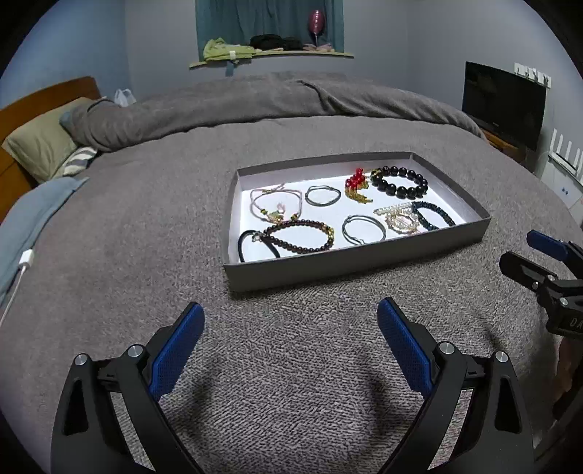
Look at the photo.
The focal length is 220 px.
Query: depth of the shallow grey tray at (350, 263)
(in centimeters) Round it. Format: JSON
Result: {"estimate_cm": 18}
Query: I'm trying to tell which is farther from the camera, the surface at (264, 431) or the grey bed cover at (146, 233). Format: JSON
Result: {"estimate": "grey bed cover at (146, 233)"}
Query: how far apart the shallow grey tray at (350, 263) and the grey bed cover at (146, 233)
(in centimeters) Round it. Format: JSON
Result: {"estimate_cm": 26}
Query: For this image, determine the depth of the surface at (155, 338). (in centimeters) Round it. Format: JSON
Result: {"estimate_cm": 7}
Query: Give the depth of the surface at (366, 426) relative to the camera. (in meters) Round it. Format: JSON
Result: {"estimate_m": 0.10}
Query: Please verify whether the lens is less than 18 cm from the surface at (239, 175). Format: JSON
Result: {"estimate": false}
